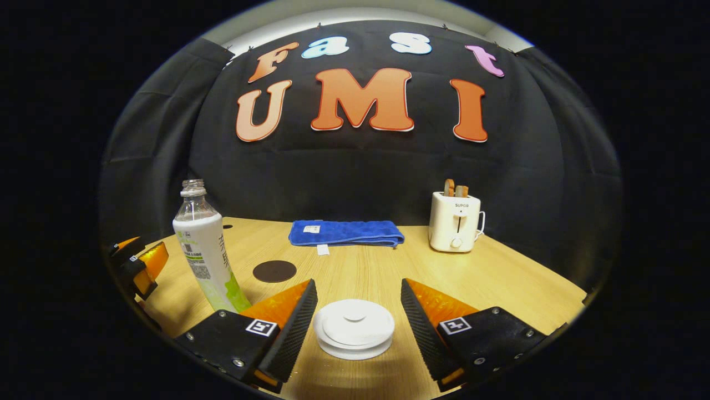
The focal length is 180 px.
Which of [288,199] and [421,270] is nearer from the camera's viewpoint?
[421,270]

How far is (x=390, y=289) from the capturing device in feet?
0.977

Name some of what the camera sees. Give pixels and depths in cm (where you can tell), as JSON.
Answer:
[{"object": "wooden table", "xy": [499, 278]}, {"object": "white lidded teacup", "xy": [353, 328]}, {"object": "uncapped water bottle", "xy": [206, 249]}, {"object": "folded blue towel", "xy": [345, 231], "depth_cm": 55.9}, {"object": "white toaster", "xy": [454, 220], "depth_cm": 42.6}, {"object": "round dark coaster", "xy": [274, 270], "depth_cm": 33.6}]

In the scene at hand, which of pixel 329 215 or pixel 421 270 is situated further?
pixel 329 215

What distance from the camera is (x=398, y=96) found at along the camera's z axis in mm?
567

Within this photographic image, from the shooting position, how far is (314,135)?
2.071 ft

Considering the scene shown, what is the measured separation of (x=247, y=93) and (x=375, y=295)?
1059 millimetres

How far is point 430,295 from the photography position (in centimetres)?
10.5

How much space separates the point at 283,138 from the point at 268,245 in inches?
18.61

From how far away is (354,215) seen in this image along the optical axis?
0.712 metres

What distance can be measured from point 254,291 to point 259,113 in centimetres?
78.7

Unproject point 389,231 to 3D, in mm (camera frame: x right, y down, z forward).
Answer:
(109, 98, 553)

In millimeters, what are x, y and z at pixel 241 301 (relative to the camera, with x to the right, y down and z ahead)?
(-143, 138, 157)

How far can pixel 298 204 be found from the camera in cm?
70.6

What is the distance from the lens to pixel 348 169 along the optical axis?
66.5 centimetres

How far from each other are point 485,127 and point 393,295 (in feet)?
2.778

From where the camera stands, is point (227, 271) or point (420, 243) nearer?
point (227, 271)

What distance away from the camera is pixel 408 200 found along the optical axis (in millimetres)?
688
